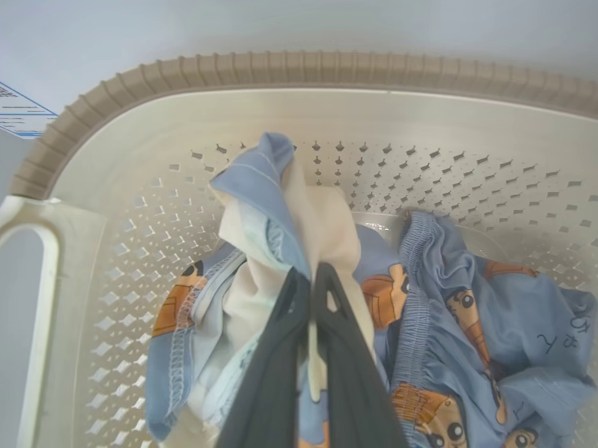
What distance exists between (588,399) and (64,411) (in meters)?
0.253

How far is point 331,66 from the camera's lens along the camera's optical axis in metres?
0.119

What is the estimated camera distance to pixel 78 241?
14.7 centimetres

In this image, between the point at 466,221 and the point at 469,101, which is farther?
the point at 466,221

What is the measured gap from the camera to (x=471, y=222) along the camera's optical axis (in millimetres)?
198

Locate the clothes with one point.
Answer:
(272, 205)

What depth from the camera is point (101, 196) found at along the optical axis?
150 mm

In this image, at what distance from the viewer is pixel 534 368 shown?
0.516 feet

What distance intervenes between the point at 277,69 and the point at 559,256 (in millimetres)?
183

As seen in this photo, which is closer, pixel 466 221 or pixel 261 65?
pixel 261 65

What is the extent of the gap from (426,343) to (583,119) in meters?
0.127

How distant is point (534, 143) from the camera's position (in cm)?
13.1

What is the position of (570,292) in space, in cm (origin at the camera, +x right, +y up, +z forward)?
(14.7, -3.8, 15.4)

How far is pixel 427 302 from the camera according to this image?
16.0 cm

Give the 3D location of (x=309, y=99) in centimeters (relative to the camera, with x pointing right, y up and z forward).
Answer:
(0.5, 5.4, 13.2)

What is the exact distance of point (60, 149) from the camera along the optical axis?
4.84 inches

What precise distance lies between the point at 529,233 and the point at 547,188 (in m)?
0.038
